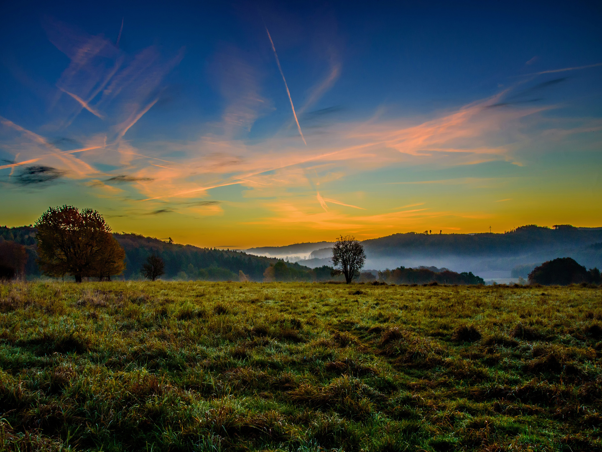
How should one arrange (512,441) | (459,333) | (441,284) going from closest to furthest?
(512,441)
(459,333)
(441,284)

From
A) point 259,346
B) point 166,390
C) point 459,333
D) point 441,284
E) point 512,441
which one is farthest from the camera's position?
point 441,284

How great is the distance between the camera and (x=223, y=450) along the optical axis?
354 centimetres

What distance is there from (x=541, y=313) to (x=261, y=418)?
13.3m

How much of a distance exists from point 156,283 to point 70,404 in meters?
21.7

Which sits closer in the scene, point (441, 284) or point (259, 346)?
point (259, 346)

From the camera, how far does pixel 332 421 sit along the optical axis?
421 cm

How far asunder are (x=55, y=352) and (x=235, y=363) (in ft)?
12.6

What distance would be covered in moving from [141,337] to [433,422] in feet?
22.8

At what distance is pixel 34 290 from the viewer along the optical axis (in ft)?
42.5

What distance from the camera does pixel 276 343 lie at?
25.6 feet

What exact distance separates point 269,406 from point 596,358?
804cm

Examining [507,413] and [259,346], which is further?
[259,346]

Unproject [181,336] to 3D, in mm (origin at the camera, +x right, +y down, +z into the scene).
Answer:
(-3267, 3054, 7738)

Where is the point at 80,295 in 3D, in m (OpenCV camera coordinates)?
(-10.14, 3.22, 12.93)

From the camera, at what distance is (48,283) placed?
1716 cm

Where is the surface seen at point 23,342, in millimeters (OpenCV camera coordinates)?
(-6602, 2797, 6686)

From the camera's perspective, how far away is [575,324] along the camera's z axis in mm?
9741

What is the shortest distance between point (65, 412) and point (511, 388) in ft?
24.9

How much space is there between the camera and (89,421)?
3984 mm

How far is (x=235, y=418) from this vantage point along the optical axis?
13.4 ft

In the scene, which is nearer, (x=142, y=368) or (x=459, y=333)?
(x=142, y=368)

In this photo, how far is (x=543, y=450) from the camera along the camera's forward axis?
378cm
